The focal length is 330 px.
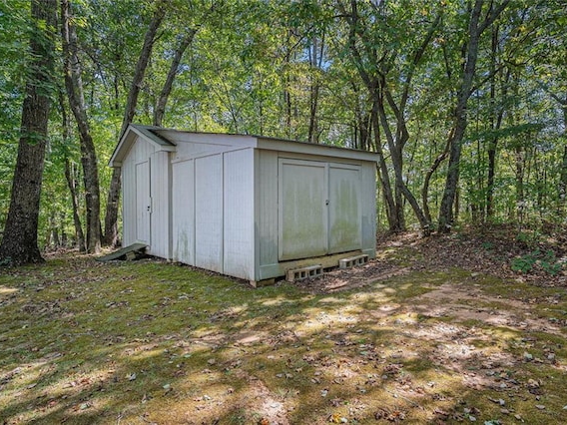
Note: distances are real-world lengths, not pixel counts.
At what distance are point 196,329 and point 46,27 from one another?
21.5 ft

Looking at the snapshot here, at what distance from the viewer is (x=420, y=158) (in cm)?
1499

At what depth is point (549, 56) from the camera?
21.4 feet

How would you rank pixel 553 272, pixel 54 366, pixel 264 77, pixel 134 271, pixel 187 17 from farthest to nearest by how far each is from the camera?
pixel 264 77 > pixel 187 17 > pixel 134 271 > pixel 553 272 > pixel 54 366

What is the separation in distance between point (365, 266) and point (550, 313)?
3.37m

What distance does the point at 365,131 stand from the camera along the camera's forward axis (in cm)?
1249

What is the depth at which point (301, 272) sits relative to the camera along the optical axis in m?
5.97

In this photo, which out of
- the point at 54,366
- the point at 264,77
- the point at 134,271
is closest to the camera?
the point at 54,366

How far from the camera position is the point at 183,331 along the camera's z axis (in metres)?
3.74

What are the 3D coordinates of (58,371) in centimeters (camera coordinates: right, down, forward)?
(-193, 137, 285)

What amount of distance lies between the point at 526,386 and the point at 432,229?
6.83 m

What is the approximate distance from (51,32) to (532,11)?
1027 centimetres

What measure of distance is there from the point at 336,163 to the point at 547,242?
483cm

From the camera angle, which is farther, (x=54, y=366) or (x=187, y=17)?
(x=187, y=17)

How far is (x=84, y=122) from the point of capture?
917 centimetres

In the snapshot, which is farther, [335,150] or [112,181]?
[112,181]

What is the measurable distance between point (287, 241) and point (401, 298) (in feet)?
7.07

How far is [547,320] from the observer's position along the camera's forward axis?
3682 millimetres

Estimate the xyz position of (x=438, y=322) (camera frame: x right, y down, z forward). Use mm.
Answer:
(1796, 1274, 3727)

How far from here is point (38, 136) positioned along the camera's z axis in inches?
247

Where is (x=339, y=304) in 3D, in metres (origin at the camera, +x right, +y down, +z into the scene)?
(0.79, 1.29, 4.56)

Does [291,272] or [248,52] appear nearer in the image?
[291,272]

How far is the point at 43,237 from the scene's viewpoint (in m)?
16.8
